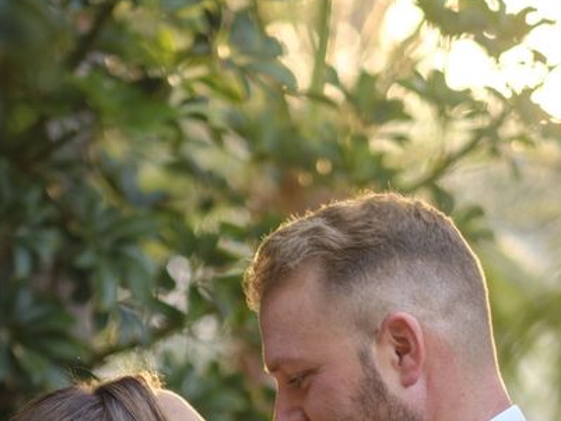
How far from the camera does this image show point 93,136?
3673mm

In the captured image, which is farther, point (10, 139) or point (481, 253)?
point (481, 253)

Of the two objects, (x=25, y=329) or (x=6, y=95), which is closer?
(x=6, y=95)

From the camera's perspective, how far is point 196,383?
142 inches

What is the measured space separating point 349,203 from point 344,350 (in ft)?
1.10

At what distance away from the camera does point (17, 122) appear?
137 inches

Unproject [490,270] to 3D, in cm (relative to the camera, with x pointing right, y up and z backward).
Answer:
(118, -34, -726)

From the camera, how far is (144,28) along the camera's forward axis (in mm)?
3929

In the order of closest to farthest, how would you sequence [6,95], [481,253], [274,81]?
[6,95] → [274,81] → [481,253]

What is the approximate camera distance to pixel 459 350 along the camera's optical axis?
2389mm

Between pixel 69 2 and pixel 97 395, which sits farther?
pixel 69 2

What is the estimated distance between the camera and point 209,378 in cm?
371

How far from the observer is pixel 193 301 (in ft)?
11.7

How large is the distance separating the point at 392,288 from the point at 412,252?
0.31ft

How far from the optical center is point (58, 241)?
3.44 metres

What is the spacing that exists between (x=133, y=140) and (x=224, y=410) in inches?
36.8

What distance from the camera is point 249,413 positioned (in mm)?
3837

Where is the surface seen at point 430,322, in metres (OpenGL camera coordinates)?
(0.28, -0.21, -2.38)

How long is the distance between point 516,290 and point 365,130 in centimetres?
424

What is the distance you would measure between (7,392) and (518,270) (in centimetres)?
531

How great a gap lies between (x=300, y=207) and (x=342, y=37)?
108 inches

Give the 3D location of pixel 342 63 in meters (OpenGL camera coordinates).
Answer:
(0.36, 0.87, -7.60)

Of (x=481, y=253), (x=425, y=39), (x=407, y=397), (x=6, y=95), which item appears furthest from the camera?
(x=481, y=253)
